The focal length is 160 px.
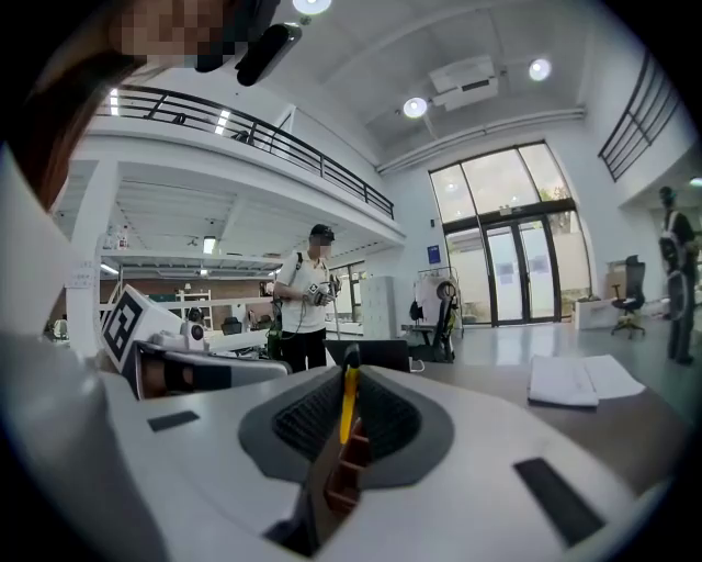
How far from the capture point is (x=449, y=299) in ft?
4.117

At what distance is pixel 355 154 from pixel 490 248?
3.854 m

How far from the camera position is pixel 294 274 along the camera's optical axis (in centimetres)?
118.0

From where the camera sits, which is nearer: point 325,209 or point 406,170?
point 325,209

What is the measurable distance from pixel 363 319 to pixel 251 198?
3.689m

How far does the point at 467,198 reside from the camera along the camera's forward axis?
3.302 metres

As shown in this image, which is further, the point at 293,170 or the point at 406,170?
the point at 406,170

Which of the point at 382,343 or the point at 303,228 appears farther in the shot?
the point at 303,228

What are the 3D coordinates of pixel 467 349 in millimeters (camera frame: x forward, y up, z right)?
(2240, -1088, 1851)

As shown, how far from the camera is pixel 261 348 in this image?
1606mm

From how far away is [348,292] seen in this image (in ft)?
17.268

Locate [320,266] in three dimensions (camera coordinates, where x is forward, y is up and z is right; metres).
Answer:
(1.290, 0.125, -0.251)

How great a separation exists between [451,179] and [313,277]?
14.804ft

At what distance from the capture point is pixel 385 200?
3.881 m

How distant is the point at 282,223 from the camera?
2810 mm

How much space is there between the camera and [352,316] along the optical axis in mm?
5123

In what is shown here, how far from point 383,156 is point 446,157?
1773 mm

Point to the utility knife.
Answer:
[349,397]
